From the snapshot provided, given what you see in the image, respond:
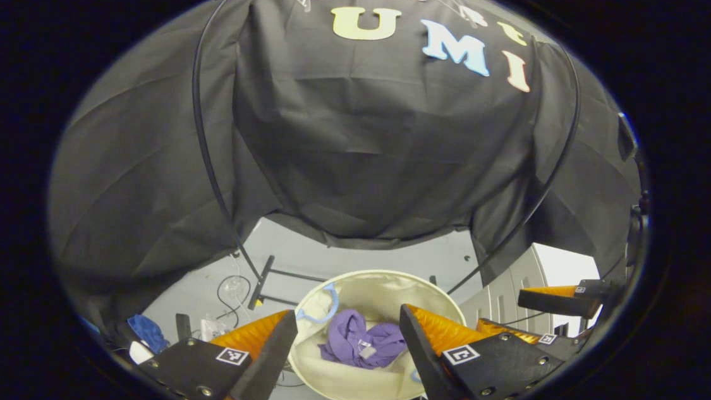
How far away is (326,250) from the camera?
1.127 m

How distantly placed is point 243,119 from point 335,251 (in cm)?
96.1

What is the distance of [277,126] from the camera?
0.810 metres

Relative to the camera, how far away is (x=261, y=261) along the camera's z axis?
3.374 feet

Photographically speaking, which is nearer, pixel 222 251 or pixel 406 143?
pixel 406 143

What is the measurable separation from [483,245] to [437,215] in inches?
19.41

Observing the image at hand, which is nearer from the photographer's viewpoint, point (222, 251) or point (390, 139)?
point (390, 139)

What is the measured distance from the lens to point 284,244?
112.3 centimetres

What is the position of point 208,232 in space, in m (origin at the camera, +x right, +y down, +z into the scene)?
(-0.806, 0.196, 0.886)

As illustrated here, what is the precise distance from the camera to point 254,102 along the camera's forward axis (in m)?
0.761

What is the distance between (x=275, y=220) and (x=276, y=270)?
1.117ft

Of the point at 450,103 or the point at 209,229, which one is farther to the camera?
the point at 209,229

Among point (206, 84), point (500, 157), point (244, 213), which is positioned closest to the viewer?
point (206, 84)

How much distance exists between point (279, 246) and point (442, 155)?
1042 mm

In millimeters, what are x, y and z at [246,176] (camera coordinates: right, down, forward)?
(-574, -148, 956)

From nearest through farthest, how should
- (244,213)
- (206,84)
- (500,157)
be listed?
(206,84) < (500,157) < (244,213)

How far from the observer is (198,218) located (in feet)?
2.639

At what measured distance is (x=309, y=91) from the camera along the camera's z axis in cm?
72.1

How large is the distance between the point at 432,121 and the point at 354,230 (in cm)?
77.0

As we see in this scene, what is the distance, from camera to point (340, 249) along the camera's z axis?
3.729 feet

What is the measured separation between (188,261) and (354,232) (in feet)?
3.459

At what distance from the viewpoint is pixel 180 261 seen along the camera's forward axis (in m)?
0.789

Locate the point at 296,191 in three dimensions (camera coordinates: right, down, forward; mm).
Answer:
(-309, -51, 1022)
